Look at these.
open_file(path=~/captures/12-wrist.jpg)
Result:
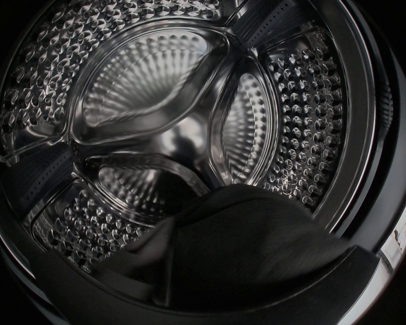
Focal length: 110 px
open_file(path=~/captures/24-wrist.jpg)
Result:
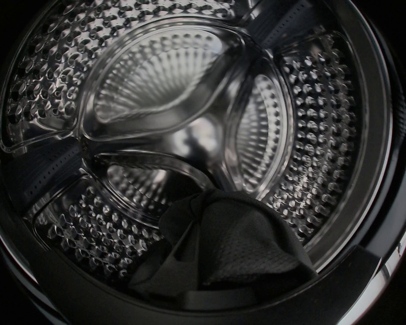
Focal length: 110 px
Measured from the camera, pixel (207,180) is 21 cm away.
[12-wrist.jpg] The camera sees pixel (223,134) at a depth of 21 cm.
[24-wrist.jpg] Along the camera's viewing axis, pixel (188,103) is 16 cm out.
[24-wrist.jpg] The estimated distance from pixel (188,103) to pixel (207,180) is 14 cm.
